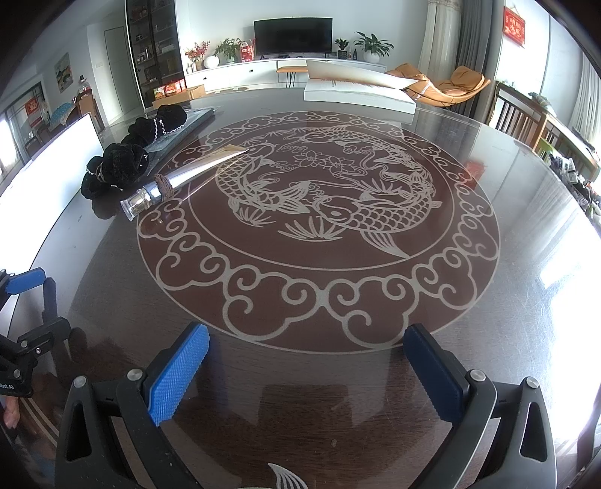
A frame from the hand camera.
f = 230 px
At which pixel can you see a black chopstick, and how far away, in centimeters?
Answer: not visible
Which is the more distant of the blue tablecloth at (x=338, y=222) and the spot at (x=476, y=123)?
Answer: no blue tablecloth in view
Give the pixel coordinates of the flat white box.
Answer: (x=360, y=96)
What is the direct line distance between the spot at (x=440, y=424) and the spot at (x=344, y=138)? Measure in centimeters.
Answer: about 28.6 cm
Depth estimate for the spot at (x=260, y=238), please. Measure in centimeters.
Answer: about 15.6 cm
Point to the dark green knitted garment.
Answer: dark green knitted garment not visible
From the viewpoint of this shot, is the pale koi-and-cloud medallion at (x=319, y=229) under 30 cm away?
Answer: yes
